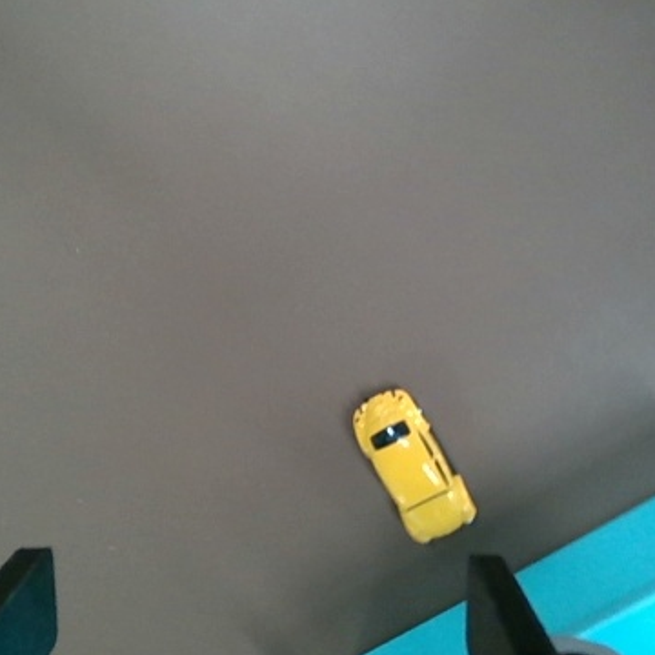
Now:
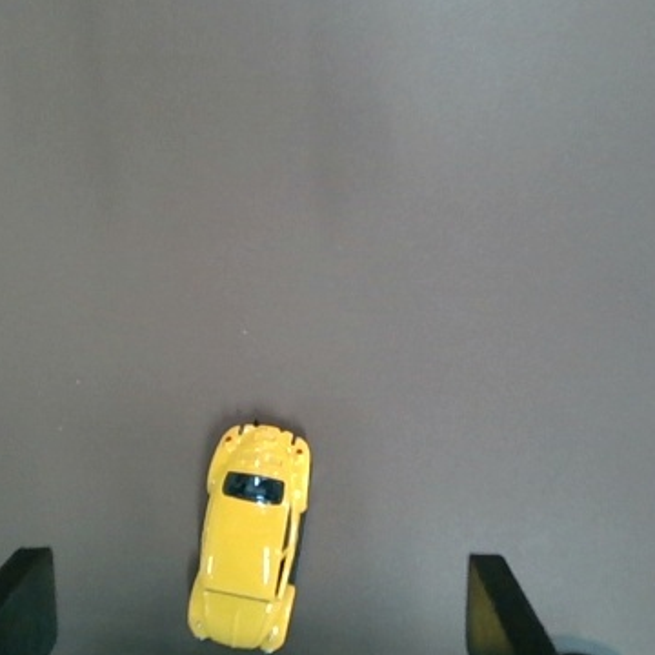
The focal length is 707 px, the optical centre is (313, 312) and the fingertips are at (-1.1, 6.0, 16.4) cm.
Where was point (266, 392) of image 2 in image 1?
[359, 378]
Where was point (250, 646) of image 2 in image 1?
[458, 526]
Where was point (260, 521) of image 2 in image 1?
[408, 450]
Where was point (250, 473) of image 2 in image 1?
[383, 429]
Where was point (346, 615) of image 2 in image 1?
[504, 466]
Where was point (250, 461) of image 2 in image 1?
[377, 422]
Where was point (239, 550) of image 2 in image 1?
[408, 475]
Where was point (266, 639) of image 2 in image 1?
[463, 515]
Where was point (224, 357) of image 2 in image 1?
[321, 377]
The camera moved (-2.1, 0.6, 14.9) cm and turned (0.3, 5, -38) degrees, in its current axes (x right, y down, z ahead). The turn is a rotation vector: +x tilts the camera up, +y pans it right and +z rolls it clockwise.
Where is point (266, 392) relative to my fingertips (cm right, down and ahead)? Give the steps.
In image 1: (359, 378)
Lens distortion: small
With the camera's turn undone = (359, 378) rotated by (-0.3, -5, 38) degrees = (250, 376)
Disparity in x = 250 - 266 = -16 px
Pixels from centre = 250 - 313 = -63 px
Depth = (focal length * move right - pixels from centre * move ahead) / disparity = (707 * (-2.1) - (-63) * 14.9) / (-16) = (-1484.7 - (-938.7)) / (-16) = -546 / (-16) = 34.1 cm
Right of the camera = (x - centre x) * depth / focal length = (266 - 313) * 34.1 / 707 = -2.3 cm
Down from the camera = (y - centre y) * depth / focal length = (392 - 312) * 34.1 / 707 = 3.9 cm
Offset = (right, down, depth) - fingertips = (-2.3, 3.9, 34.1) - (-1.1, 6.0, 16.4) = (-1.2, -2.1, 17.7) cm
Would the fingertips close on that exact spot? no
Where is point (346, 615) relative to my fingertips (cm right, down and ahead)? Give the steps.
In image 1: (504, 466)
Lens distortion: small
With the camera's turn undone = (504, 466) rotated by (-0.3, -5, 38) degrees = (310, 532)
Disparity in y = 532 - 615 = -83 px
Pixels from centre = 532 - 312 = 220 px
Depth = (focal length * move down - pixels from centre * move ahead) / disparity = (707 * 0.6 - 220 * 14.9) / (-83) = (424.2 - 3278) / (-83) = -2853.8 / (-83) = 34.4 cm
Right of the camera = (x - centre x) * depth / focal length = (346 - 313) * 34.4 / 707 = 1.6 cm
Down from the camera = (y - centre y) * depth / focal length = (615 - 312) * 34.4 / 707 = 14.7 cm
Offset = (right, down, depth) - fingertips = (1.6, 14.7, 34.4) - (-1.1, 6.0, 16.4) = (2.7, 8.7, 18.0) cm
Would the fingertips close on that exact spot? no
